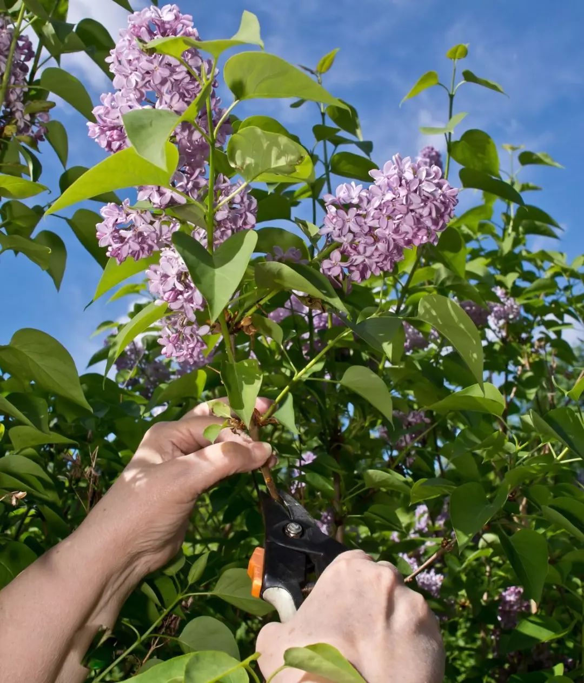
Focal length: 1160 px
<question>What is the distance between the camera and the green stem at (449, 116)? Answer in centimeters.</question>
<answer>113.6</answer>
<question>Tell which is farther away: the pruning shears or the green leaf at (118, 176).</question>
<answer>pruning shears</answer>
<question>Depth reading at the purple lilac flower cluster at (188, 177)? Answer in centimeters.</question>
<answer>77.4</answer>
